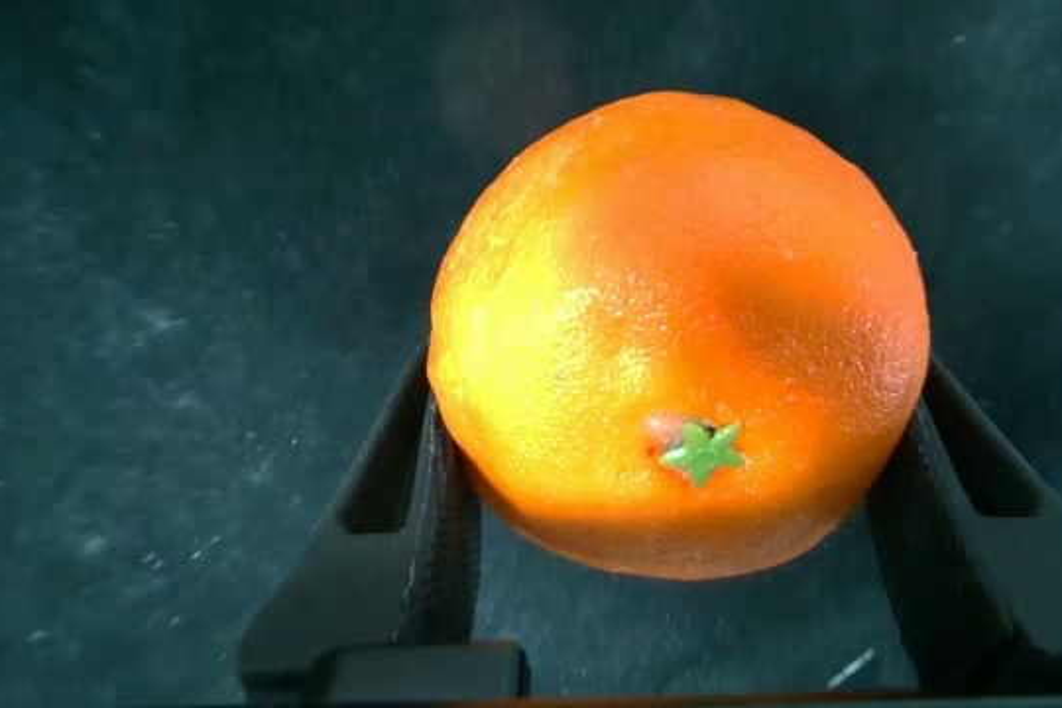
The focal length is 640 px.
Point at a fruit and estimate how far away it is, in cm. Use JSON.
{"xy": [679, 356], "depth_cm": 7.4}
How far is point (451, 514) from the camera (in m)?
0.088
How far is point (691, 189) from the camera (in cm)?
7.4
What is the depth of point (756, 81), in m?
0.146
